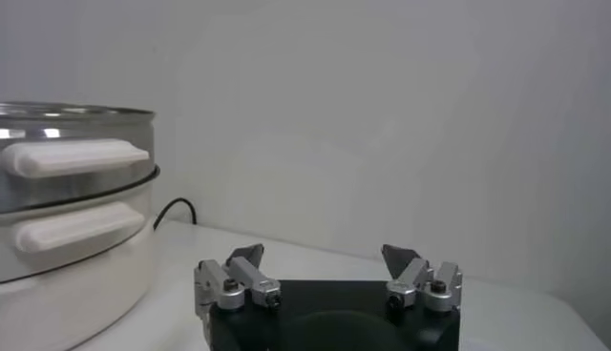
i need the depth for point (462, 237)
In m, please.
0.473 metres.
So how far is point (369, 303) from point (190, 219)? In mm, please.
544 millimetres.
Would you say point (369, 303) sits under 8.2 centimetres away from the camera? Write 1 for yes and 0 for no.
0
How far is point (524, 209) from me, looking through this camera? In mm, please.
441 millimetres.
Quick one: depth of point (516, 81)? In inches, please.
16.3 inches.
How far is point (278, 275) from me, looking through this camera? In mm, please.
455 millimetres.
